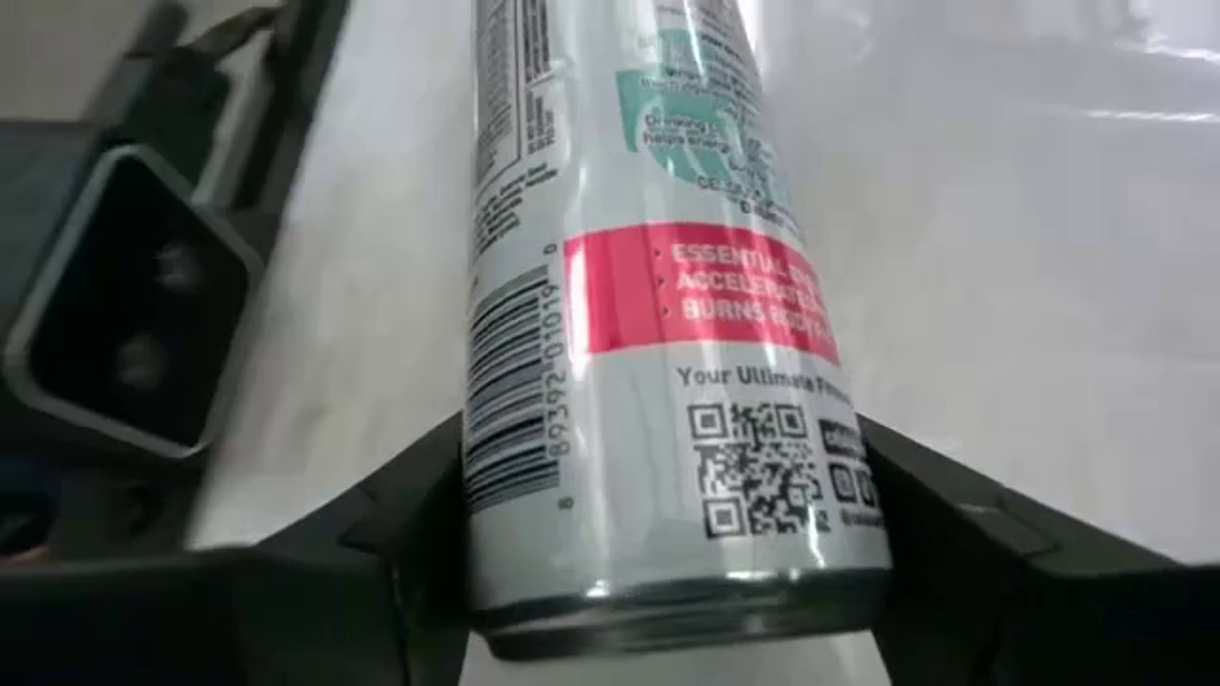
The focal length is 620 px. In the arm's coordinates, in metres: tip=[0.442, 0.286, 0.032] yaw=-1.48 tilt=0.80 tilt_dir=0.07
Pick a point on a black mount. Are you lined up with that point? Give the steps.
Black mount: at (132, 303)
Spot straight below the gripper: (666, 450)
Error right in the picture ≈ -0.087 m
Error up in the picture ≈ 0.018 m
Picture right, in the arm's axes = (cos(yaw), sin(yaw)) = (cos(-1.48), sin(-1.48)) = (0.091, -0.996)
Picture up, in the arm's axes = (-sin(yaw), cos(yaw)) = (0.996, 0.091)
Move = error right × picture right + error up × picture up = -0.087 × (0.091, -0.996) + 0.018 × (0.996, 0.091) = (0.010, 0.088) m
Goal = tip + move = (0.442, 0.286) + (0.010, 0.088) = (0.452, 0.374) m
Distance to move = √(0.010² + 0.088²) = 0.089 m
Lined up (within 0.02 m)? 0.089 ≥ 0.02, so no
